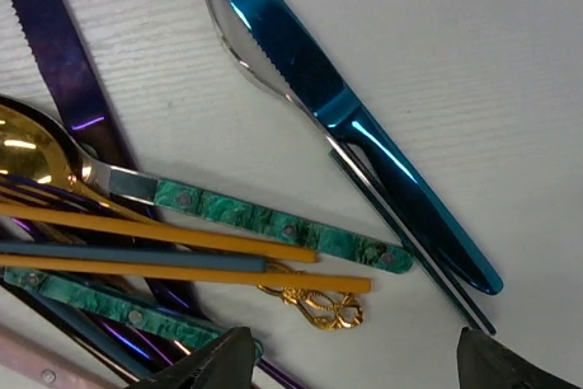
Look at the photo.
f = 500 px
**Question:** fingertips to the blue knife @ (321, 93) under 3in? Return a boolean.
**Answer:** false

